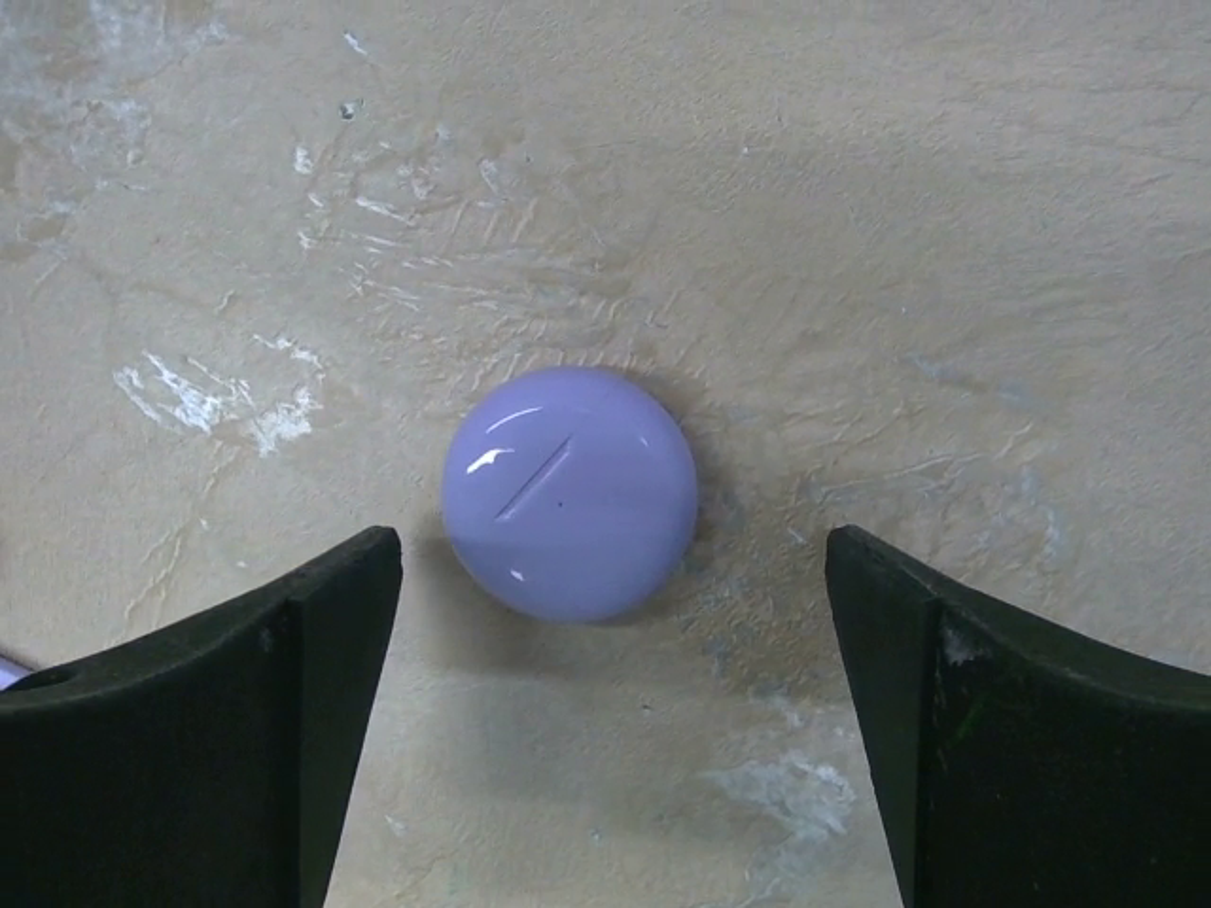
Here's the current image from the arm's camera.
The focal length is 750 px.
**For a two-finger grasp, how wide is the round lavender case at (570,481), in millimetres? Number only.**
48

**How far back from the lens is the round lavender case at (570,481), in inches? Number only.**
5.4

